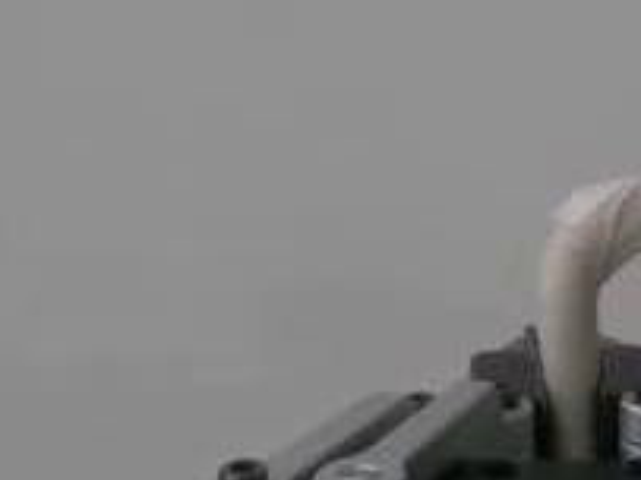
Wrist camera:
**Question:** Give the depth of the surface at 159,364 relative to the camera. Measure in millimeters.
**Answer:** About 512 mm.

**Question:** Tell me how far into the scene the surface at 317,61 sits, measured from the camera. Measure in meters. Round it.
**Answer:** The camera is 0.50 m from the surface at 317,61.

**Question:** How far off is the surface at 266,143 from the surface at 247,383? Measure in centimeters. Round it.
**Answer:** About 11 cm.

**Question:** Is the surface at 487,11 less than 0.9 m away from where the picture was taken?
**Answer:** Yes.

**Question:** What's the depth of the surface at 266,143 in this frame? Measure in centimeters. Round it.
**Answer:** Estimated at 50 cm.

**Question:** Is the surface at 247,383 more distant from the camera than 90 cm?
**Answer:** No.

